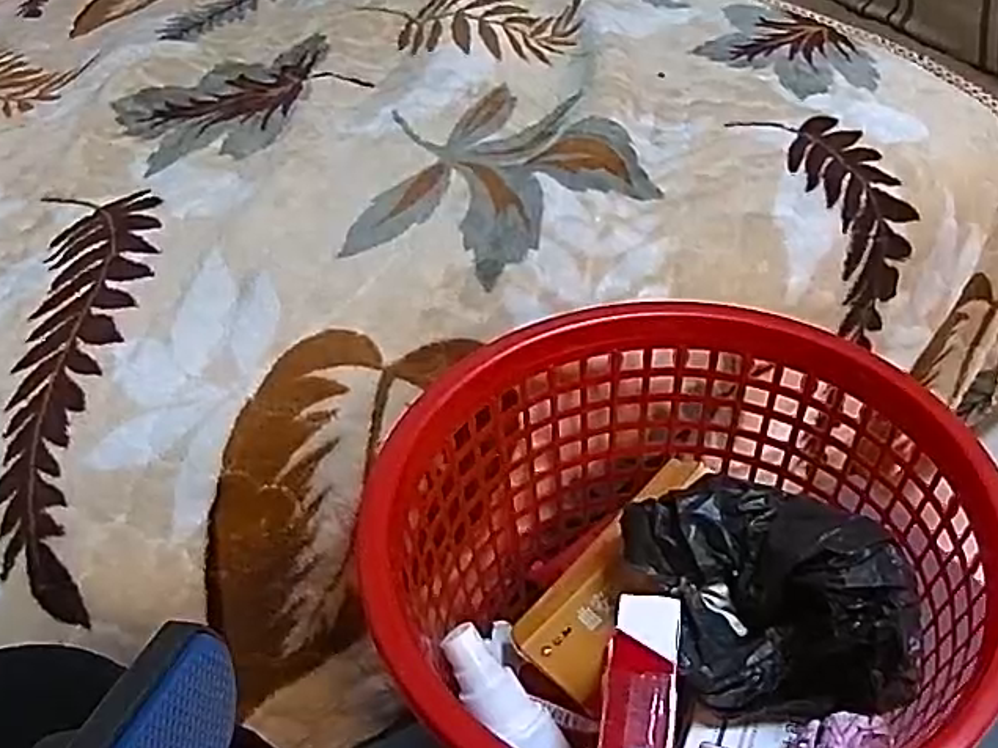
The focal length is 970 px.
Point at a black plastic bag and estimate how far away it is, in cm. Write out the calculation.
Position in the image: (796, 597)
Opposite edges: (678, 597), (917, 597)
Span in pixels = 917 - 678 = 239 px
Physical span ≈ 8.3 cm
Distance = focal length * physical span / span in pixels = 970 * 8.3 / 239 = 33.7 cm
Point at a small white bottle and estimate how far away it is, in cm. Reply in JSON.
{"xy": [491, 690], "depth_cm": 32.4}
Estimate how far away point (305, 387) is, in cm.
34.1
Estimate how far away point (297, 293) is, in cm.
37.1
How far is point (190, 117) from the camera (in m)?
0.49
